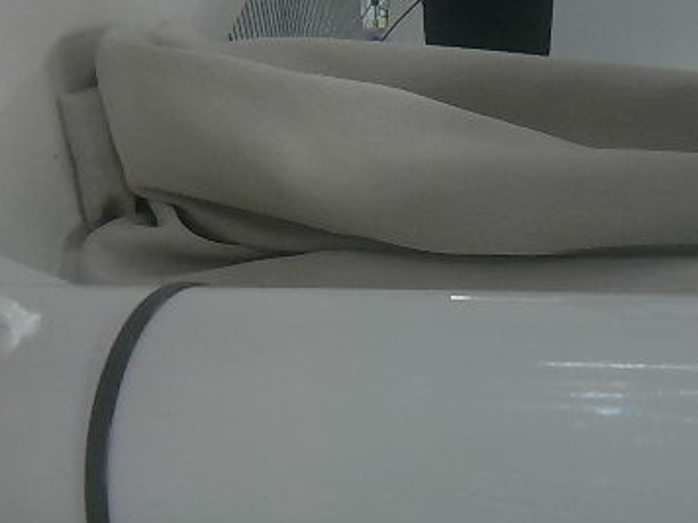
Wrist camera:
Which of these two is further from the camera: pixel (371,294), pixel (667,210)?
Pixel (667,210).
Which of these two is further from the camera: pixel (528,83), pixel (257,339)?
Pixel (528,83).
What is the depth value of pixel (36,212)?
25.0 inches.
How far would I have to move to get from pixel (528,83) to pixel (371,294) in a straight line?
17.1 inches.
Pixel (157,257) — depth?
26.7 inches.
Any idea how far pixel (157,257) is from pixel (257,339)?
15.7 inches.
